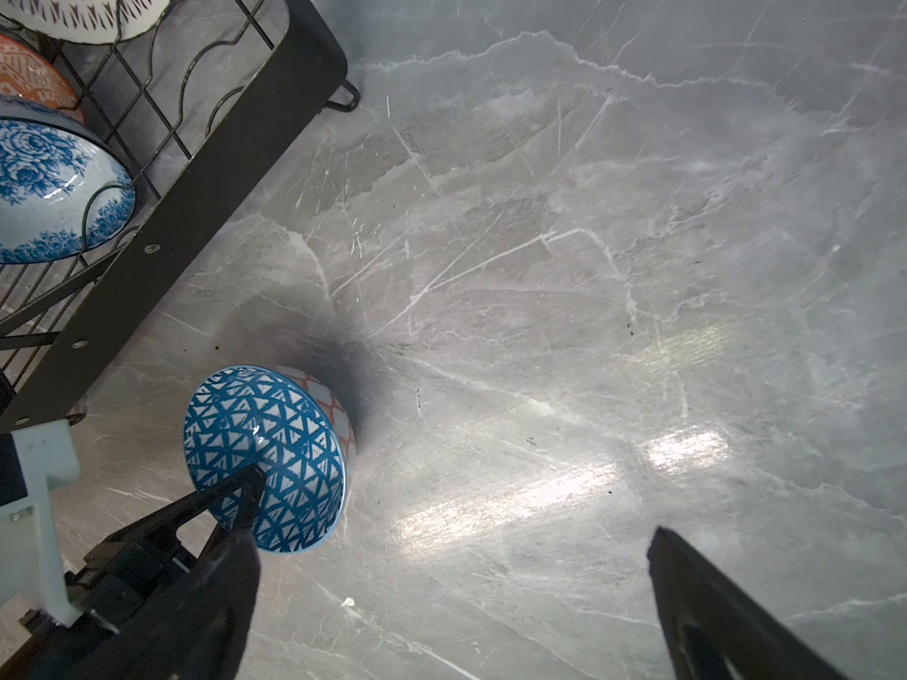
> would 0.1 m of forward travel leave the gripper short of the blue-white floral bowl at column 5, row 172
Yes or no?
Yes.
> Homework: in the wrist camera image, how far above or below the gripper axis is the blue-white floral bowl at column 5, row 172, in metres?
0.053 m up.
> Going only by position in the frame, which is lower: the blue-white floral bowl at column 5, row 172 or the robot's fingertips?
The robot's fingertips.
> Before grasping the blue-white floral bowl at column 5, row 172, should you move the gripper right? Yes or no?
No.
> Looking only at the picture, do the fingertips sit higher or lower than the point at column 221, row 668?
Higher.
